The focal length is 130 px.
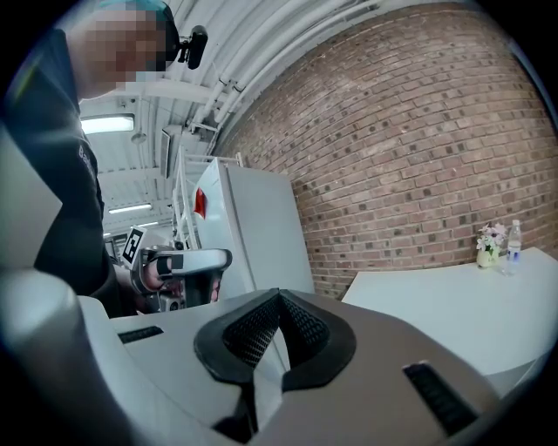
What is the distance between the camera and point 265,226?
0.63 metres

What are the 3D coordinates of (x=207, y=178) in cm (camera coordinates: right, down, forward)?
(-33.2, -20.8, 53.8)

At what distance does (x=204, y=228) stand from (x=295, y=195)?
0.62 m

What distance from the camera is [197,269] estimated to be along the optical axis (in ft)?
0.44

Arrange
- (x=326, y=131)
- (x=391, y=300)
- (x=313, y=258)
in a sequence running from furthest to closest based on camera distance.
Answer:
(x=313, y=258) → (x=326, y=131) → (x=391, y=300)

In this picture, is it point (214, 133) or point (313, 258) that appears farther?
point (214, 133)

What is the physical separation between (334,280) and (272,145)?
110.7 centimetres

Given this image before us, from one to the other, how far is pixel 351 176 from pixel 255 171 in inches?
20.09

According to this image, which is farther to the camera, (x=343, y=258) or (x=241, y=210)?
(x=343, y=258)

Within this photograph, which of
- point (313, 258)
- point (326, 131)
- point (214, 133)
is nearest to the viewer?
point (326, 131)

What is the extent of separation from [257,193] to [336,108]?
690mm

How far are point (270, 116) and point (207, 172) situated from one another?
0.82 meters

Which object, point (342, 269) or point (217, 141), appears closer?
point (342, 269)

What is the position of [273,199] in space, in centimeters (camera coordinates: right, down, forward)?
(-3.5, -13.2, 69.8)

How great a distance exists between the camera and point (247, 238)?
542 mm

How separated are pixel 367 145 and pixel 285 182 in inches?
19.99

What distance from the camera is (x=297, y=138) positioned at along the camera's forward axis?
2.650ft

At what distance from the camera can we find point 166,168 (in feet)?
5.33

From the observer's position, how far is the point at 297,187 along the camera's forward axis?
2.890 ft

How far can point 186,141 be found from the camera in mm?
1297

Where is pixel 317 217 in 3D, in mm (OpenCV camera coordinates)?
(240, -39, 813)

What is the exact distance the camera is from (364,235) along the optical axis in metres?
0.63

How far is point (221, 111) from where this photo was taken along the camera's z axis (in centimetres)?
104.6
